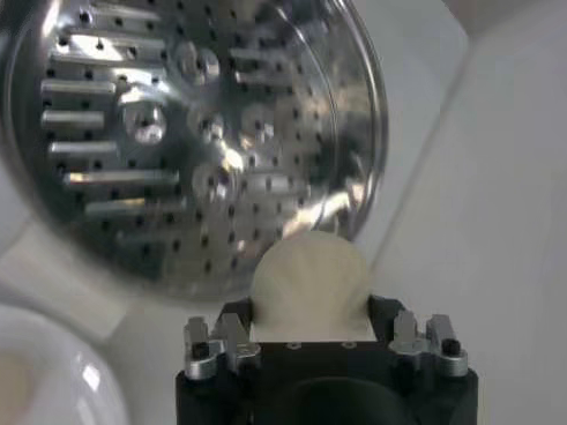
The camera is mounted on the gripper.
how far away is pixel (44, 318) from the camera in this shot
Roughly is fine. Roughly 378 millimeters.
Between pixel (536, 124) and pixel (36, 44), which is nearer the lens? Pixel (36, 44) is closest.
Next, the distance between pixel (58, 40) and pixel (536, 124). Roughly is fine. About 544 millimeters apart.
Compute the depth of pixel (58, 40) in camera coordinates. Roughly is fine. Roughly 288 millimeters from the viewpoint.
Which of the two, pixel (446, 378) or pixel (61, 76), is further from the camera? Pixel (61, 76) is deeper.
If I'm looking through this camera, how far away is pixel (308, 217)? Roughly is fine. About 374 millimeters.
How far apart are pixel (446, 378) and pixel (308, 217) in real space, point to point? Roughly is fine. Around 239 millimeters, point to point.
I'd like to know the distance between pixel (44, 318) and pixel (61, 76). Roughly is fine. They're about 233 millimeters apart.
